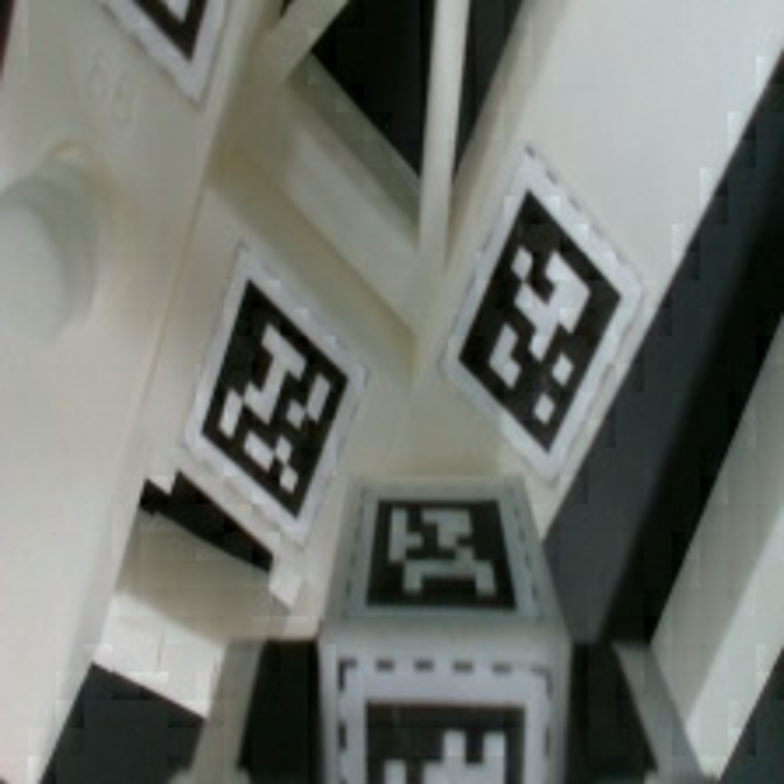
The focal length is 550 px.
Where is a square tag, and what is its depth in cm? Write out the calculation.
Pixel: (547, 309)
Edge pixels: (473, 283), (615, 351)
Span in the image = √((615 − 473)² + (351 − 283)²) = 157 px
True span ≈ 2.6 cm
Distance = focal length × true span / span in the image = 550 × 2.6 / 157 = 9.1 cm
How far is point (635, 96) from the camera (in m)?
0.09
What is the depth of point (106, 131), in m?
0.09
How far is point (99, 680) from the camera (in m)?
0.24
